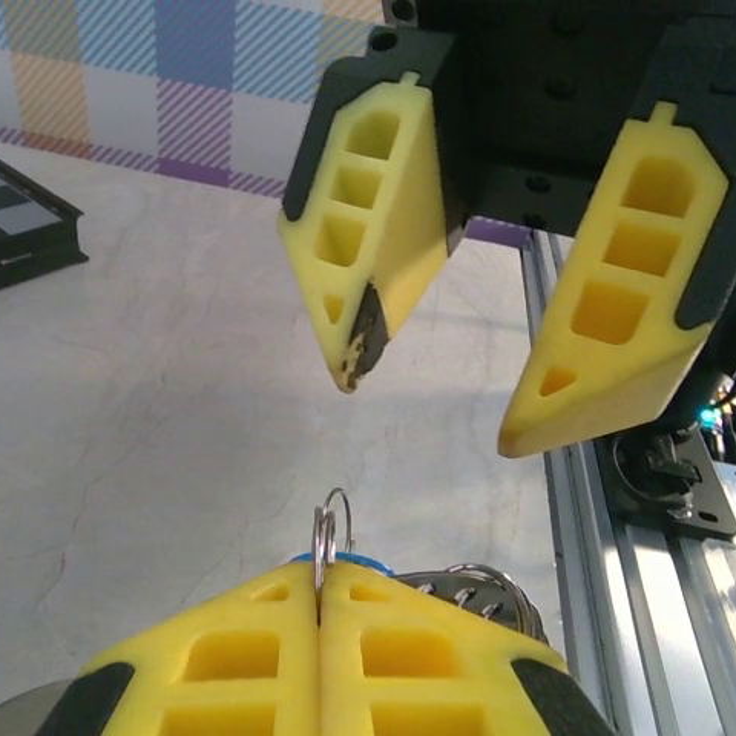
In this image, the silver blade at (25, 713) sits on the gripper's left.
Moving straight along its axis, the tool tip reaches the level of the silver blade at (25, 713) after 74 mm.
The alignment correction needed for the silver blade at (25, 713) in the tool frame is 107 mm left and 137 mm down.
